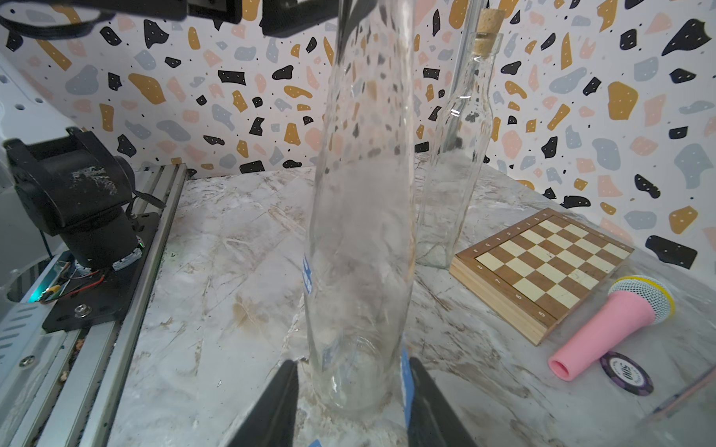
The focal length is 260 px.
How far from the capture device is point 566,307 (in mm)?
293

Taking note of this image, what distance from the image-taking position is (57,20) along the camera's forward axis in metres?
0.428

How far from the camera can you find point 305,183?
552mm

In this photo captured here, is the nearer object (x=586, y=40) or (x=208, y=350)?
(x=208, y=350)

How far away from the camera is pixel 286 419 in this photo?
0.258ft

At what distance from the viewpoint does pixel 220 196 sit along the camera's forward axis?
1.623 ft

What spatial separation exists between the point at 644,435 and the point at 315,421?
0.276 meters

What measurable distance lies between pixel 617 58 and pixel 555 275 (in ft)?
1.283

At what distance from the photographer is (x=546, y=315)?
11.14 inches

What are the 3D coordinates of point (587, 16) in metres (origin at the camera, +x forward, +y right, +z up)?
(0.479, 0.408, 0.344)

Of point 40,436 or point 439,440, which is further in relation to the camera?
point 40,436

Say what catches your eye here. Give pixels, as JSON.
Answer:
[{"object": "corked bottle", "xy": [359, 191]}]

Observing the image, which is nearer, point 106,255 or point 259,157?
point 106,255

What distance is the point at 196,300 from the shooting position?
0.309 metres

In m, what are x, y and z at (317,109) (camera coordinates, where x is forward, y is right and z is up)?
(0.653, -0.103, 0.264)

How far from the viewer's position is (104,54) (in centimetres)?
46.7

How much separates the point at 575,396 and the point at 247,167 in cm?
68.8

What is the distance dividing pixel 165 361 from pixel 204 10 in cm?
27.8
